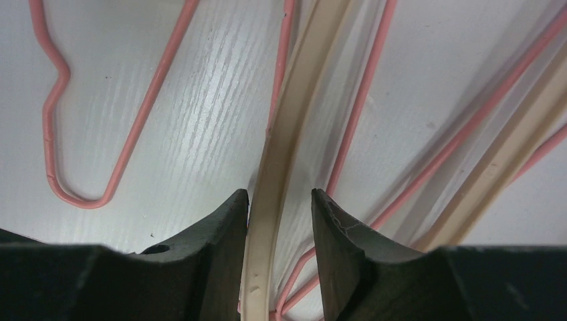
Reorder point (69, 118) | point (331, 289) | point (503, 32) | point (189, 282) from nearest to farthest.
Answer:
point (189, 282), point (331, 289), point (503, 32), point (69, 118)

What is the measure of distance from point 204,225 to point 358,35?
0.347ft

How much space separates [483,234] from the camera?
0.159 m

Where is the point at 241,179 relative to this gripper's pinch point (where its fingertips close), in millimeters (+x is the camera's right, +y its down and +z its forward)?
(-20, -7, 8)

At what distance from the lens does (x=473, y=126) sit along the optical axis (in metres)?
0.142

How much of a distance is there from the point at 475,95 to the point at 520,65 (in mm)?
22

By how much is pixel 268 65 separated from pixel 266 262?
0.103 m

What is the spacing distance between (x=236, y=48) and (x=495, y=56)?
0.120 meters

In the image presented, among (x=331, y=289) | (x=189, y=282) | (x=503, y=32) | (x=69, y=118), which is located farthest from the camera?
(x=69, y=118)

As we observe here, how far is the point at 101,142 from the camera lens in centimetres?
15.6

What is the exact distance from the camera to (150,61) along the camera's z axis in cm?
14.1

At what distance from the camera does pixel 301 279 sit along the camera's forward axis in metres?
0.176

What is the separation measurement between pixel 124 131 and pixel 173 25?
0.061 m

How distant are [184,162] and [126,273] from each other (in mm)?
123

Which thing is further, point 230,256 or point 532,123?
point 532,123

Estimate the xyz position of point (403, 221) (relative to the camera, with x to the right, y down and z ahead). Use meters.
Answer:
(0.067, 0.033, 0.160)

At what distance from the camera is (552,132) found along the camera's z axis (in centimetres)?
14.0

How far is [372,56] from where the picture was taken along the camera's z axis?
0.134m

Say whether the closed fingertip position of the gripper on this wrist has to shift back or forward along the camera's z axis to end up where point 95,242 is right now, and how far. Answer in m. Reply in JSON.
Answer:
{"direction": "forward", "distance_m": 0.027}

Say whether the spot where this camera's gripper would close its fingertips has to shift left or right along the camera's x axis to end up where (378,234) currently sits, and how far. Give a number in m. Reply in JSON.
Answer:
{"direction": "right", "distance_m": 0.031}

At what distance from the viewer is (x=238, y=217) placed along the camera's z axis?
0.113 meters

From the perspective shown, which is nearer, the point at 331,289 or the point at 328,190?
the point at 331,289

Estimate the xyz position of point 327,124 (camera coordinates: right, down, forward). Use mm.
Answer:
(23, -19, 145)

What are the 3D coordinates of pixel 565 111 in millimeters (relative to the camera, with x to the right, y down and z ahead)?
(135, -24, 137)

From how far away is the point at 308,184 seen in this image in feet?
0.512

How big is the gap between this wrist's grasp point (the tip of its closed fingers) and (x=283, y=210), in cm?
1.7

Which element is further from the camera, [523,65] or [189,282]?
[523,65]
